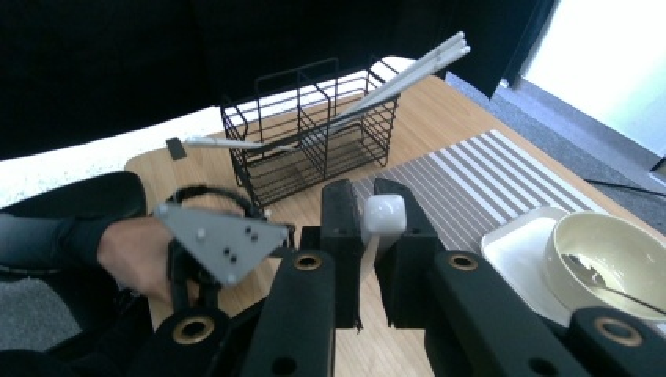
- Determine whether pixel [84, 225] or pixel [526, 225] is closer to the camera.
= pixel [84, 225]
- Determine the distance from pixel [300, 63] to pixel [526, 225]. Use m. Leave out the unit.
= 1.2
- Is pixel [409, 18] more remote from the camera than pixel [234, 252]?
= Yes.
